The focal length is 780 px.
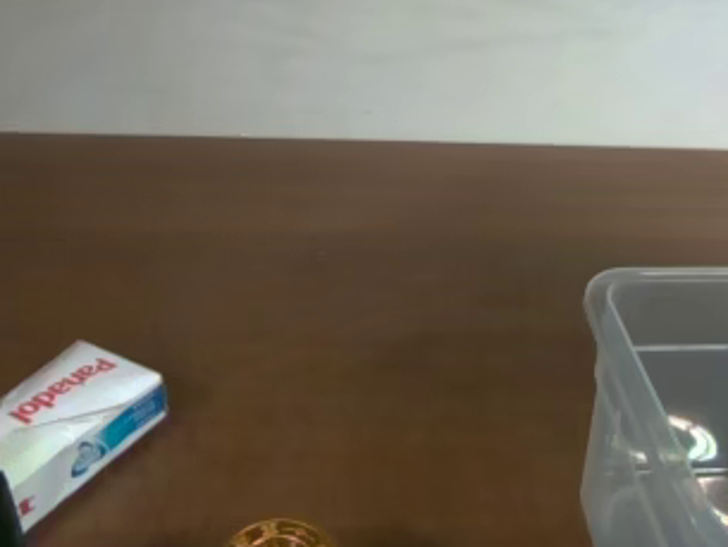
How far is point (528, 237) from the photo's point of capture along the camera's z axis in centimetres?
50.8

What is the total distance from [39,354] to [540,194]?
1.142 ft

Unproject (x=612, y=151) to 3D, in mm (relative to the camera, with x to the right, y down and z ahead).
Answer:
(208, -102, 634)

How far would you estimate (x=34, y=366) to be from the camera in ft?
1.277

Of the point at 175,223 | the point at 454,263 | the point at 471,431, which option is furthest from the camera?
the point at 175,223

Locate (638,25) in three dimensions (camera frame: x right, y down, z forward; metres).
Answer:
(0.216, -0.195, 0.588)

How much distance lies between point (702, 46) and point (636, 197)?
0.145 metres

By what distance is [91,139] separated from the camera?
0.632 m

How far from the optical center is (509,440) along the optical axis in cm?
34.9

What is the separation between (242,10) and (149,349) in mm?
307

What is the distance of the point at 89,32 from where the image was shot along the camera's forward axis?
60.4cm

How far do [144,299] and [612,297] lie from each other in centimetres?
27.3

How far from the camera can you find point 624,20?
1.925 ft

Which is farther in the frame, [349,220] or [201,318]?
[349,220]

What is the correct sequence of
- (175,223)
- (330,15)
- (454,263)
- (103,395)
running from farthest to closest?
(330,15), (175,223), (454,263), (103,395)

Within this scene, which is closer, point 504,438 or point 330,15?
point 504,438

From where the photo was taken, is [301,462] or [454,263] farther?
[454,263]

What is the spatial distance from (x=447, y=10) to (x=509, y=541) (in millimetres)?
419

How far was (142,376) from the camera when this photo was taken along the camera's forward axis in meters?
0.342

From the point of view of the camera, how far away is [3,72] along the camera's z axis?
62.1 cm

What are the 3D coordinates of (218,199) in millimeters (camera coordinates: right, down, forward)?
(-102, -52, 549)

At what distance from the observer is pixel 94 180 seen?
1.874ft

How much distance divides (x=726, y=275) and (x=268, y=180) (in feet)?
1.205
